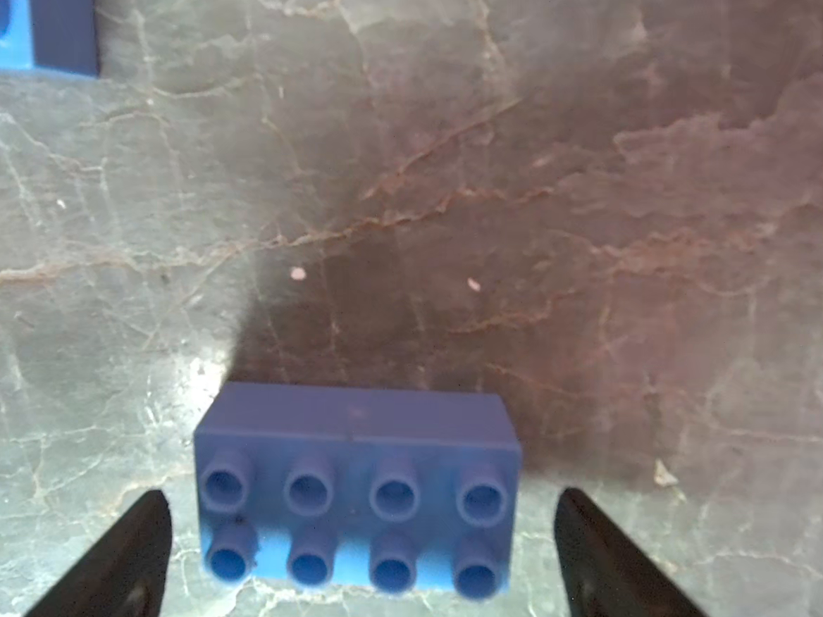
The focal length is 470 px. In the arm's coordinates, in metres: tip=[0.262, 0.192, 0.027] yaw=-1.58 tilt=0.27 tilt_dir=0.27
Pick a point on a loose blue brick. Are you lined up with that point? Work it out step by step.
Loose blue brick: pixel (354, 481)
Going straight down, the gripper lands at: (366, 521)
Offset right in the picture ≈ -0.002 m
Offset up in the picture ≈ 0.010 m
Picture right, in the arm's axes = (cos(yaw), sin(yaw)) = (cos(-1.58), sin(-1.58)) = (-0.009, -1.000)
Picture up, in the arm's axes = (-sin(yaw), cos(yaw)) = (1.000, -0.009)
Move = offset right × picture right + offset up × picture up = -0.002 × (-0.009, -1.000) + 0.010 × (1.000, -0.009) = (0.010, 0.002) m
Goal = tip + move = (0.262, 0.192) + (0.010, 0.002) = (0.272, 0.194) m
Length of the move = √(0.010² + 0.002²) = 0.010 m
Lined up (within 0.02 m)? 0.010 < 0.02, so yes
